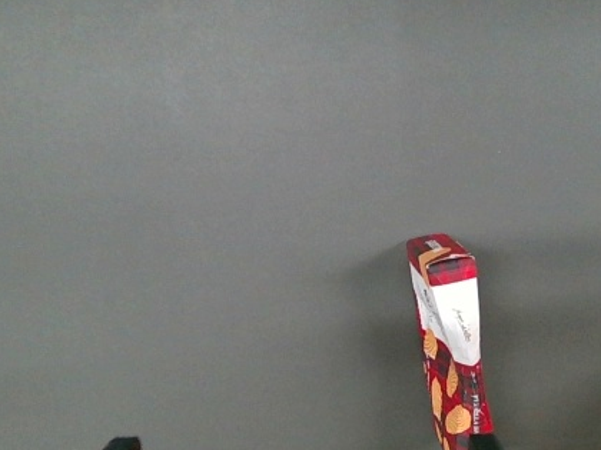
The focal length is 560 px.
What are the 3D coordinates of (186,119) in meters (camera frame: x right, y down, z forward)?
(-0.107, -0.100, 0.543)

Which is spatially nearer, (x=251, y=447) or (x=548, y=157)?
(x=548, y=157)

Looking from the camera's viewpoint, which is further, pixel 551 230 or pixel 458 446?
pixel 551 230

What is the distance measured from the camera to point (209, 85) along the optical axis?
537 mm

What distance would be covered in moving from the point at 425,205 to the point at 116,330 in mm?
342

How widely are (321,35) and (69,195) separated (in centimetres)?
28.8

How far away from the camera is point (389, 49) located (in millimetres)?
521

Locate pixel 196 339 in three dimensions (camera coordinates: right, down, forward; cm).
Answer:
(-10.8, 12.0, 58.1)

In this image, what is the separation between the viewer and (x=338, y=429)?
1.932 ft

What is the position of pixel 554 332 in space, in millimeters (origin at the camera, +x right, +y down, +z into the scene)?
(266, 112, 556)

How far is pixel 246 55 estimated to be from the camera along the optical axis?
53.0 cm

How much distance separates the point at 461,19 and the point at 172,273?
14.58 inches

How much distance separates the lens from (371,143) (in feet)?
1.759

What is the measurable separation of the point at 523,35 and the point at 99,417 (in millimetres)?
580

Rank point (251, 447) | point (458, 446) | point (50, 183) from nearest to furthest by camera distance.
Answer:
1. point (458, 446)
2. point (50, 183)
3. point (251, 447)

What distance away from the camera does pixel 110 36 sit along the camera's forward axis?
1.757 ft

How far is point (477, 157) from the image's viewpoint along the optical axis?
53.2 centimetres

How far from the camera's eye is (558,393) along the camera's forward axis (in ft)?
1.860

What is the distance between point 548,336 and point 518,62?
278 millimetres

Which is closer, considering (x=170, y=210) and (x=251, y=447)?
(x=170, y=210)

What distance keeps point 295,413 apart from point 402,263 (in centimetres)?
20.1

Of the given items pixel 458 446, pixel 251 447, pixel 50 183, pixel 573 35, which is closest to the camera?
pixel 458 446

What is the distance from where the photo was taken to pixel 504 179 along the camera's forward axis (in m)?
0.534
